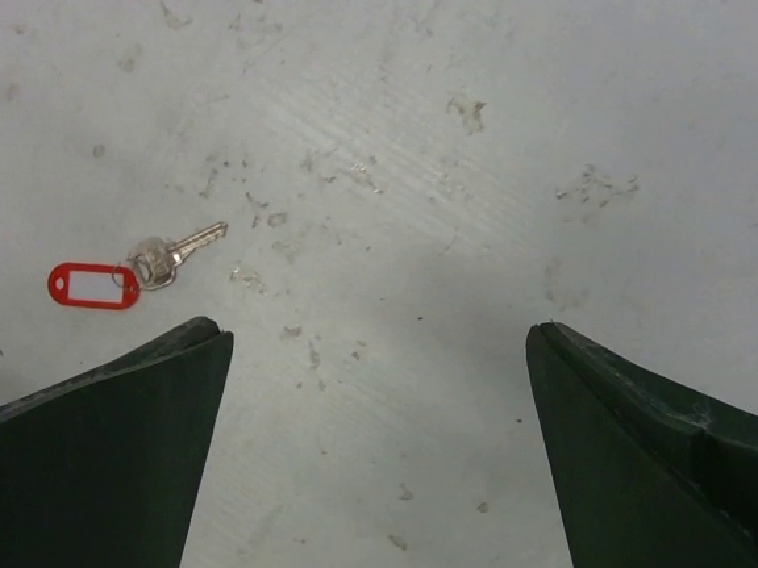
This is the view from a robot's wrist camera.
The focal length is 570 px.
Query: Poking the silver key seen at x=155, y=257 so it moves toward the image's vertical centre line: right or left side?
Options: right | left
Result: left
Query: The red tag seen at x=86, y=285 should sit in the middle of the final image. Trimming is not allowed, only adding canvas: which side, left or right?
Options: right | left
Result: left
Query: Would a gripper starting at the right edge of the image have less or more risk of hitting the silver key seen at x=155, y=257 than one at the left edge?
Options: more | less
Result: less
